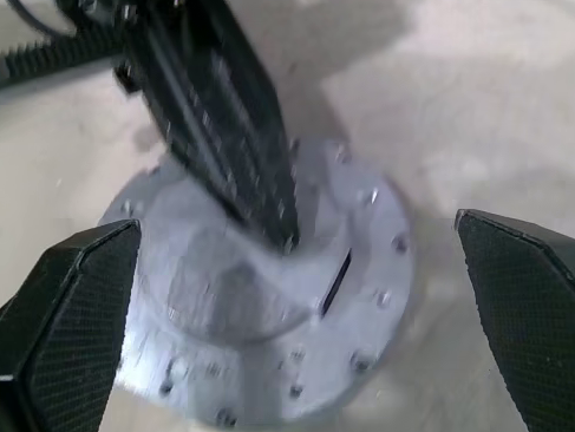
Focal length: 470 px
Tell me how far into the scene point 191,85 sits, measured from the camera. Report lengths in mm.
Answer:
121 millimetres
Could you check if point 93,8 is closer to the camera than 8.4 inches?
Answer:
Yes
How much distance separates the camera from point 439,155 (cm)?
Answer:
18.5 centimetres
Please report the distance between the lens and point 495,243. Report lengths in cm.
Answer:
8.9 centimetres
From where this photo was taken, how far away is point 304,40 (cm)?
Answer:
22.5 centimetres
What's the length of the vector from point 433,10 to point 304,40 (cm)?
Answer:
6.3 centimetres
